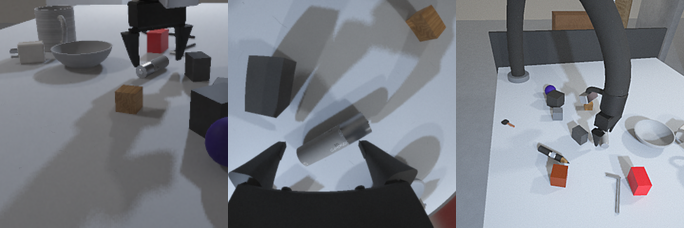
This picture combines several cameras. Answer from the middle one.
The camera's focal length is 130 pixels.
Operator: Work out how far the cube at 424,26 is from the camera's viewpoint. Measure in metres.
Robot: 0.080 m.
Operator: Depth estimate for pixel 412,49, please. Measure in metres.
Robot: 0.105 m.
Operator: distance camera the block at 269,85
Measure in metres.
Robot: 0.067 m.
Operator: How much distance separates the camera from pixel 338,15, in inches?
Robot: 3.4 in.
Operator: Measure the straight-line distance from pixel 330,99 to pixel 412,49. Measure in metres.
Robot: 0.101 m.
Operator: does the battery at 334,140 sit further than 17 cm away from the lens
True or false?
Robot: False.
